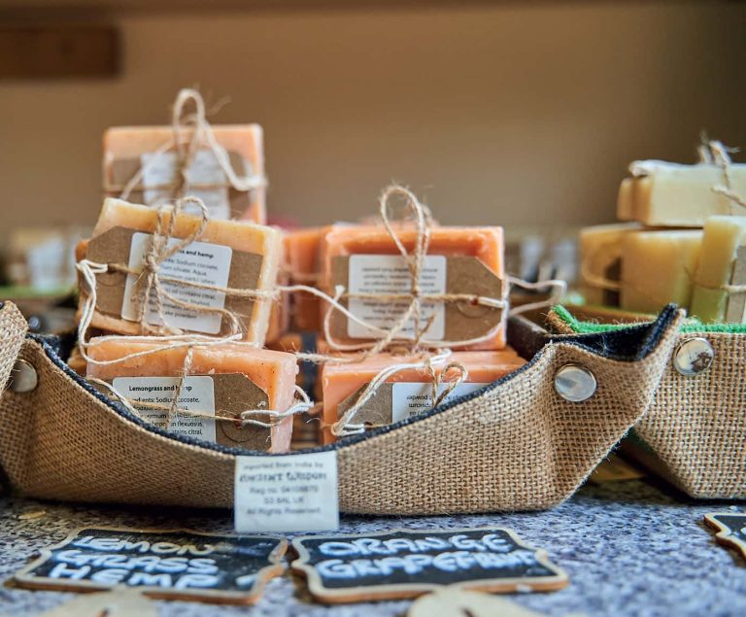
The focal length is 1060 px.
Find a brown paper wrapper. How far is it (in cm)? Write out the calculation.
Position in the image: (119, 255)
Endpoints: (86, 257), (255, 286)
Size in pixels = √((255 − 86)² + (286 − 257)²) = 171 px
Physical size ≈ 7.7 cm
Distance from the camera = focal length × physical size ÷ size in pixels = 1060 × 7.7 ÷ 171 = 47.7 cm
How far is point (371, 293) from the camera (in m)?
0.48
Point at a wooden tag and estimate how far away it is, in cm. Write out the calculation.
Position in the image: (422, 565)
Endpoints: (291, 565), (561, 570)
Size in pixels = √((561 − 291)² + (570 − 565)²) = 270 px
Physical size ≈ 10.2 cm
Distance from the camera = focal length × physical size ÷ size in pixels = 1060 × 10.2 ÷ 270 = 40.0 cm
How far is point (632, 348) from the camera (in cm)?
42.6
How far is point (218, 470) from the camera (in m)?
0.42
